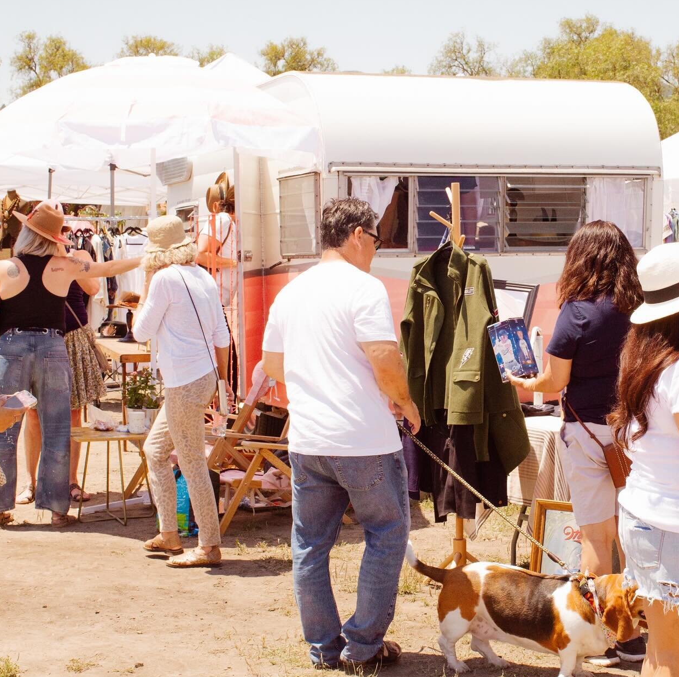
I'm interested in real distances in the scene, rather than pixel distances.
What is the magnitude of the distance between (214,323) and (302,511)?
1855 mm

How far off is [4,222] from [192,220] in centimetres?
604

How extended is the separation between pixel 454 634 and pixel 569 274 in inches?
61.5

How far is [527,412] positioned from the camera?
5.91 metres

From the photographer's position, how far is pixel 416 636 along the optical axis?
14.9 ft

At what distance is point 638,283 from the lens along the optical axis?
4.10 meters

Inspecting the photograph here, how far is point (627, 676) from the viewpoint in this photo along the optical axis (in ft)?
13.3

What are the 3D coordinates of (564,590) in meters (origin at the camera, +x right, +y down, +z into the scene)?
(0.89, 1.00, 3.93)

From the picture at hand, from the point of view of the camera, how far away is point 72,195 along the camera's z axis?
53.4ft

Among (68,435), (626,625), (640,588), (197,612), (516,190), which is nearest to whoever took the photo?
(640,588)

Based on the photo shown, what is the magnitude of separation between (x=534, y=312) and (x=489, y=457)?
9.81 ft

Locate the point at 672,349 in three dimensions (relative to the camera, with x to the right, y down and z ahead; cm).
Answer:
(93, 3, 274)

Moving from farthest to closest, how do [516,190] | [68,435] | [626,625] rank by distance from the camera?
[516,190], [68,435], [626,625]

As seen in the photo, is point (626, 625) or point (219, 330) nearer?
point (626, 625)

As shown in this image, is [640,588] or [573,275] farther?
[573,275]

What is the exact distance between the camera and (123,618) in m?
4.84

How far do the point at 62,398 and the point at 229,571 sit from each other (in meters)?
1.68

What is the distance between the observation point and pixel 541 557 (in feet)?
16.0

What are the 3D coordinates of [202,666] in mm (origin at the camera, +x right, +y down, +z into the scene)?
(-580, 1387, 4208)

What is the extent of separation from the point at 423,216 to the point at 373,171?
21.1 inches

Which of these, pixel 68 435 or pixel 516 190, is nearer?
pixel 68 435

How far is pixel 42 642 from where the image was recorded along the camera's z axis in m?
4.52

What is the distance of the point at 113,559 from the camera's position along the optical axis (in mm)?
5803
